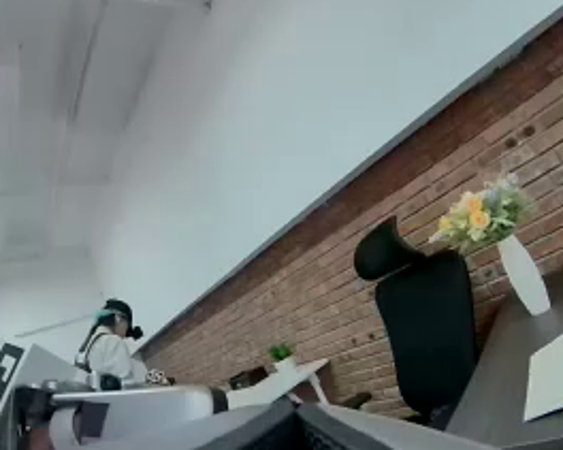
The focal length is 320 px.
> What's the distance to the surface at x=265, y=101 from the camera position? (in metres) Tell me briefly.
Seen from the camera, the surface at x=265, y=101 lies at a depth of 1.457 metres.
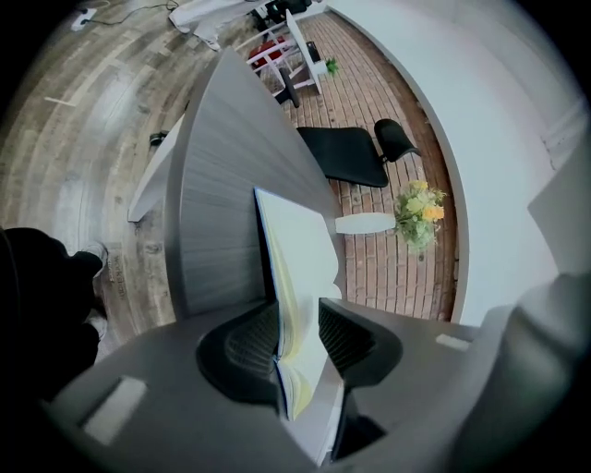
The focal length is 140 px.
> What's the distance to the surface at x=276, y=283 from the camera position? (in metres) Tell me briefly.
Seen from the camera, the surface at x=276, y=283 lies at a depth of 0.107 metres.
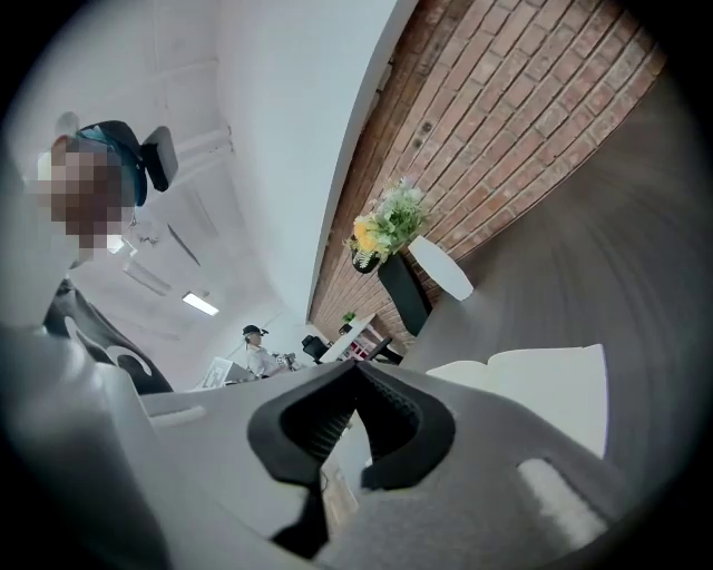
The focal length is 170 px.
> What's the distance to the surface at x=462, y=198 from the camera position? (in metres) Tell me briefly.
Seen from the camera, the surface at x=462, y=198 lies at a depth of 0.530 metres.
